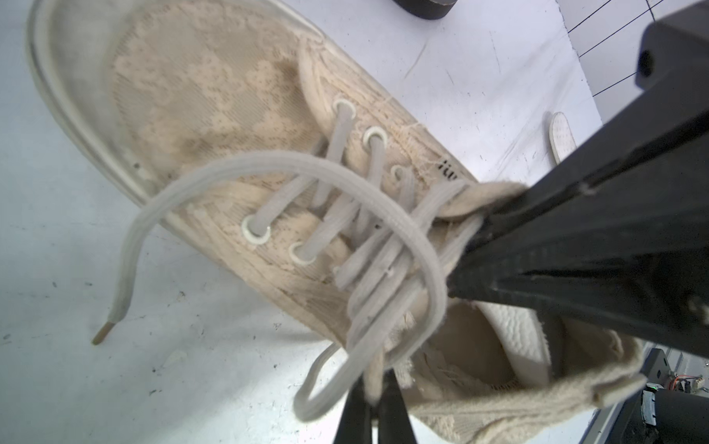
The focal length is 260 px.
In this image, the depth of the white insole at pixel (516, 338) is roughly 0.089 metres.
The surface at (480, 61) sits 0.301 metres from the camera.
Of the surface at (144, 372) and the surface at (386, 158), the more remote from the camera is the surface at (144, 372).
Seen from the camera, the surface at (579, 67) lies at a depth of 0.449 metres.
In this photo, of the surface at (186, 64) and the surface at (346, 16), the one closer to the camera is the surface at (186, 64).
